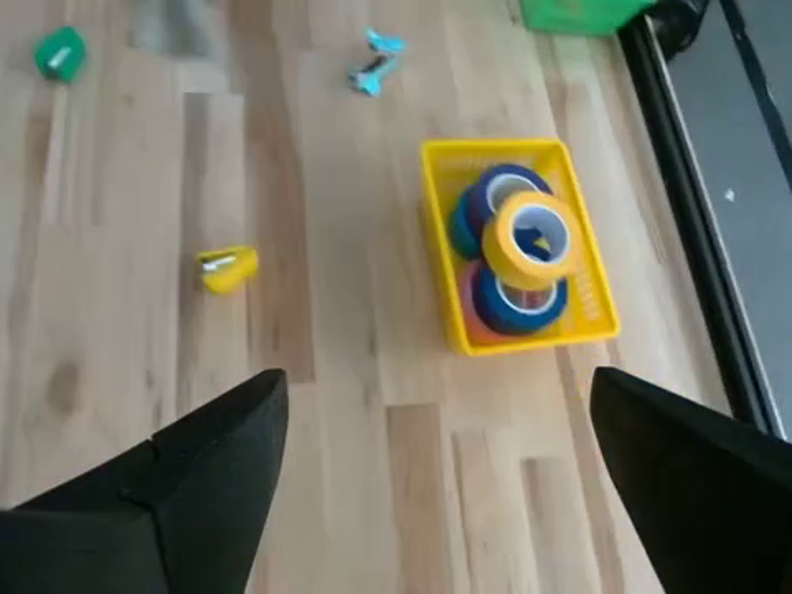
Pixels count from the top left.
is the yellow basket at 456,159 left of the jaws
No.
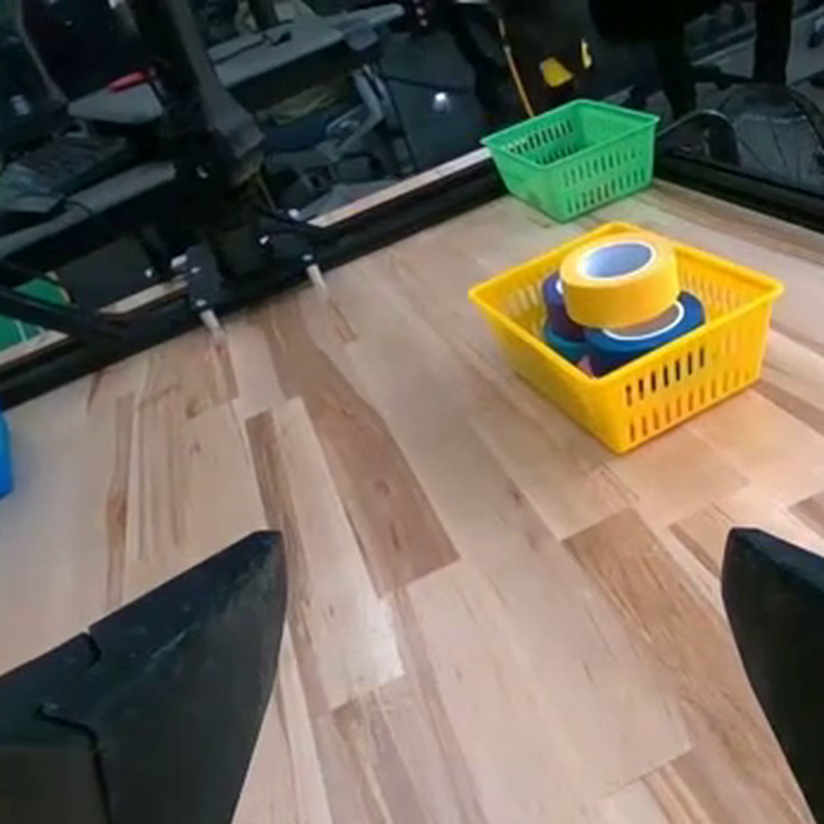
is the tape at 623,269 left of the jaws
No.
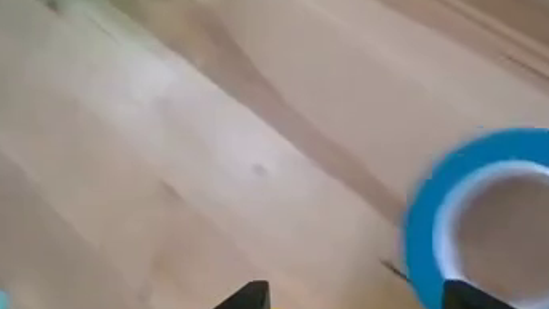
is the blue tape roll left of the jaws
No.
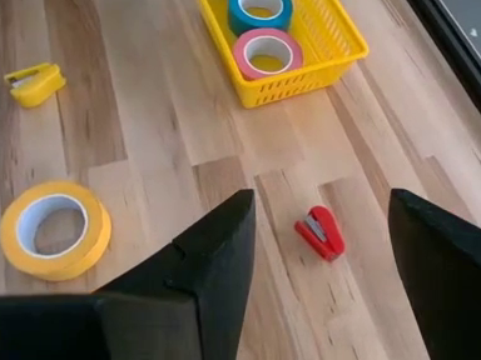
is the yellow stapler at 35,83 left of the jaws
Yes.
